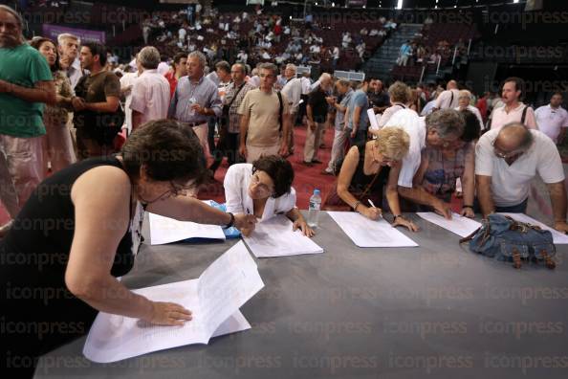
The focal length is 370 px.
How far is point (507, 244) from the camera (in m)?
1.520
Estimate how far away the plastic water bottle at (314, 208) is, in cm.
170.4
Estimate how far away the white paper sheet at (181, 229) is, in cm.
145.3
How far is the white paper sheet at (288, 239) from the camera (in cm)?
147.3
